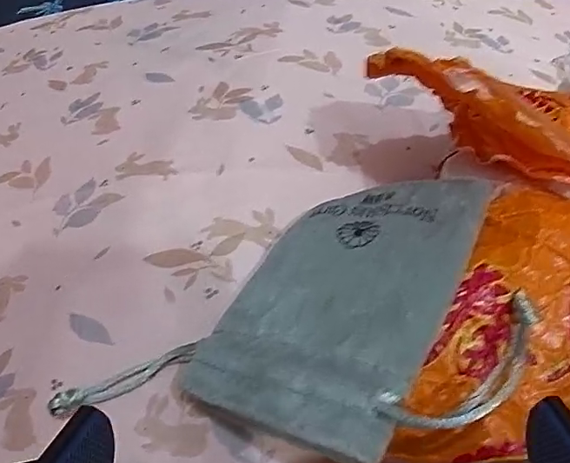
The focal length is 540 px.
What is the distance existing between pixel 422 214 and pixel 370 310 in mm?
39

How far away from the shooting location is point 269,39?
11.94 inches

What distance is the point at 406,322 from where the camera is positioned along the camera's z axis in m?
0.136

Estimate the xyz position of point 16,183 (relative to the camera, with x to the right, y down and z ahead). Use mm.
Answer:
(-132, -24, 238)

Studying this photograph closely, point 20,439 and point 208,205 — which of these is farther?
point 208,205

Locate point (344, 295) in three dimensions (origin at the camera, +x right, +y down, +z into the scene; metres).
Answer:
(0.017, 0.018, 0.149)

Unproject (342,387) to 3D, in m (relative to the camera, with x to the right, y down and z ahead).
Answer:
(0.014, 0.039, 0.128)

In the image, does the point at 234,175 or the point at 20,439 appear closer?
the point at 20,439

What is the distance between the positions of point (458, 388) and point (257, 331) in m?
0.059

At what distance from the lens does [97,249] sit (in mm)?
205

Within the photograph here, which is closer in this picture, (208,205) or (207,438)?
(207,438)

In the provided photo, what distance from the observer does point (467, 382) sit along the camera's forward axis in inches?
5.13

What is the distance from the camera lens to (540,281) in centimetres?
13.9

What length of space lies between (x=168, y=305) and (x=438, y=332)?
3.85 inches

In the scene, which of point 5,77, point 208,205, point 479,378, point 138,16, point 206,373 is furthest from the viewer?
point 138,16

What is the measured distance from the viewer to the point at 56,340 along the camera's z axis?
0.180 m

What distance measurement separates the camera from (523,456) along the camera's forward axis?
0.412ft

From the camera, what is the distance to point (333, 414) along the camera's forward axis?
12.5cm

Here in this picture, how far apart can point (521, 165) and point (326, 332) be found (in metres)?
0.083

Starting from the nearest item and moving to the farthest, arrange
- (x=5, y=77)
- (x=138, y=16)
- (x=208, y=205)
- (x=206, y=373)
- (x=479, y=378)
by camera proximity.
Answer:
(x=479, y=378) < (x=206, y=373) < (x=208, y=205) < (x=5, y=77) < (x=138, y=16)

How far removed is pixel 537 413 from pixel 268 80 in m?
0.220

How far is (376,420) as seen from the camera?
12.1cm

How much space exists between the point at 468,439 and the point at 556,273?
54mm
